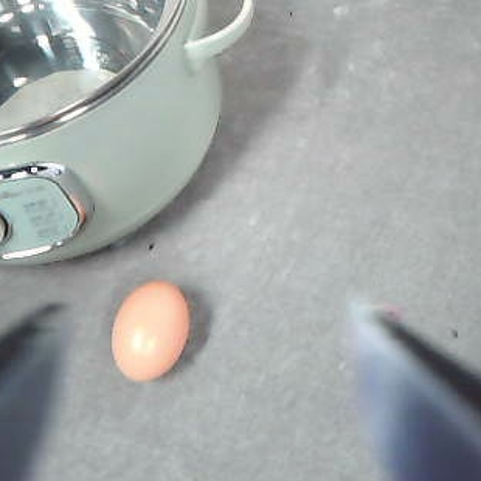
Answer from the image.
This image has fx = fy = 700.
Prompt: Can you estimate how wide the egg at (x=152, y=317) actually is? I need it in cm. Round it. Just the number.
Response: 4

